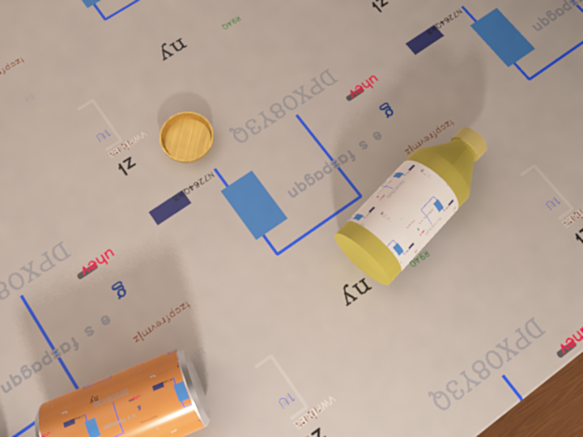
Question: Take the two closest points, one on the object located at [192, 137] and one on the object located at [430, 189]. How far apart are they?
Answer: 15 cm.

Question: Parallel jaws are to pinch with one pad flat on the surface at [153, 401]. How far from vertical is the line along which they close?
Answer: 5°.

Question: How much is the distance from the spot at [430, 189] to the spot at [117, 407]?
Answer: 30 cm.

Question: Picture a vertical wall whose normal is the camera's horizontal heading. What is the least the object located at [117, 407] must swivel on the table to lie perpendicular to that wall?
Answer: 69°.

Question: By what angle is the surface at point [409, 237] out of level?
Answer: 37°.

